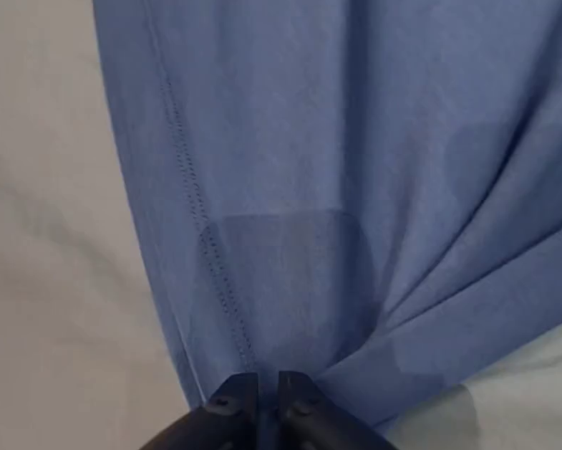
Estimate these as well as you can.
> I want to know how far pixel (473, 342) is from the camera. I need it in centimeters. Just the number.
11.1
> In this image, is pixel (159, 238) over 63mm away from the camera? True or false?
true
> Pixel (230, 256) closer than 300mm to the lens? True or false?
true
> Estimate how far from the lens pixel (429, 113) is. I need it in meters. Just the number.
0.125
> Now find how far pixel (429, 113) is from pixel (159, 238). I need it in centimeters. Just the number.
9.9
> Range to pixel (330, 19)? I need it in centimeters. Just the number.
13.4
